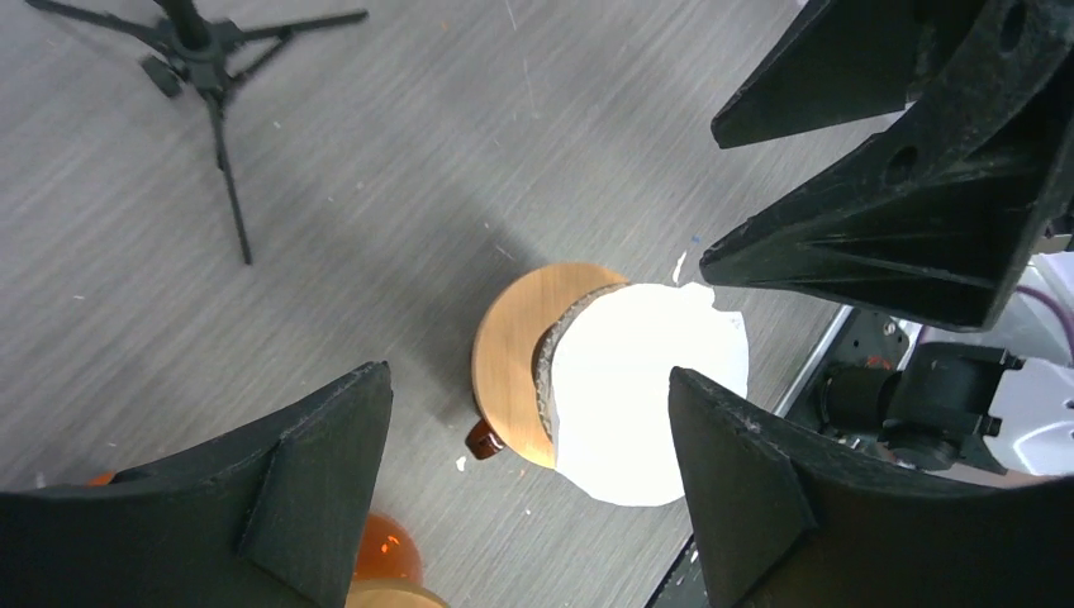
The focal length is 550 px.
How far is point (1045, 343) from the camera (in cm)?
57.0
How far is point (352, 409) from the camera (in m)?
0.119
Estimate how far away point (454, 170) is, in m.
0.395
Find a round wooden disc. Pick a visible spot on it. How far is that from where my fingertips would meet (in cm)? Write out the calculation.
Where the fingertips would meet: pixel (527, 373), depth ≈ 14.9 cm
Round wooden disc: pixel (531, 304), depth ≈ 31.0 cm
Forward = object depth - fingertip depth = 31.0 - 14.9 = 16.1 cm
Right of the fingertips ≈ 0.0 cm
Down from the fingertips ≈ -1.9 cm
Distance = sqrt(forward^2 + right^2 + down^2) = sqrt(16.1^2 + 0.0^2 + (-1.9)^2) = 16.2 cm
